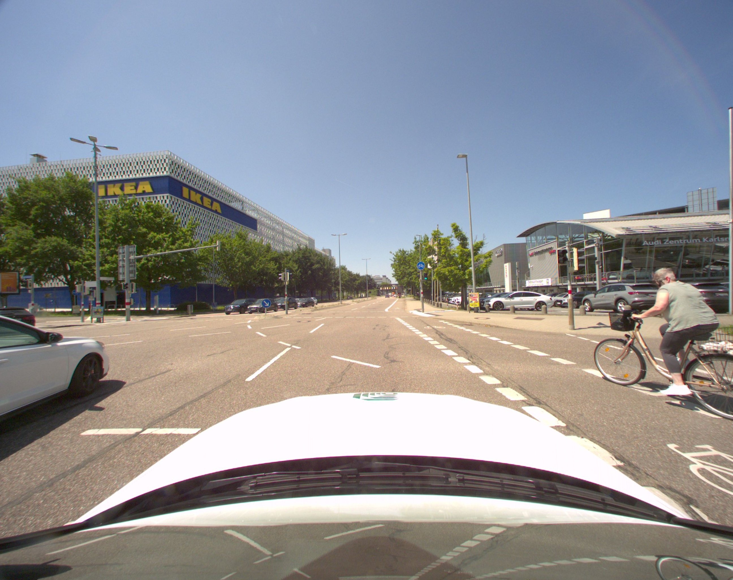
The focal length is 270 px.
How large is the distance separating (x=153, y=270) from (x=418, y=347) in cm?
3920

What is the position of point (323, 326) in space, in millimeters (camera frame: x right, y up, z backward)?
(-2275, -1769, -12915)

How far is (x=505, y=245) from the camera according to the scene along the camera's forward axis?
197 feet

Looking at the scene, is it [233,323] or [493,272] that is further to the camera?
[493,272]

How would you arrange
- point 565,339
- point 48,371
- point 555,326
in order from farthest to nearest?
point 555,326 > point 565,339 > point 48,371

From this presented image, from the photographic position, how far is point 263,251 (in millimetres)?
47489

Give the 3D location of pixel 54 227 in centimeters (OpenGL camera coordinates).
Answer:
(-4379, 831, -3786)

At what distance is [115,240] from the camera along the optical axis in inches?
1348

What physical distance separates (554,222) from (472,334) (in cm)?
3998

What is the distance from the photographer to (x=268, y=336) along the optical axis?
1010cm

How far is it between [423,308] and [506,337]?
632 inches

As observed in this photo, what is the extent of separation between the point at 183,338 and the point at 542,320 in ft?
49.0

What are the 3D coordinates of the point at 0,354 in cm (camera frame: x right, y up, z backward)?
(-408, -72, -302)

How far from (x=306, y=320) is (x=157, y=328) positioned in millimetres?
7786

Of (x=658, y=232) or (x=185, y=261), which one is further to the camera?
(x=185, y=261)

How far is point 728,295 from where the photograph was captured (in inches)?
454

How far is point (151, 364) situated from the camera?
20.7 ft

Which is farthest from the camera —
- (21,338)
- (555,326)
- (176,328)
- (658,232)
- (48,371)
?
(658,232)

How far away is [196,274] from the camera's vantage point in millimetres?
41567

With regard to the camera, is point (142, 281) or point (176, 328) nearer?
point (176, 328)

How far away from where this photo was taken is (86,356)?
4.16 metres

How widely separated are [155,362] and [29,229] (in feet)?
161

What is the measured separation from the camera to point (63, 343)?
3.94 m
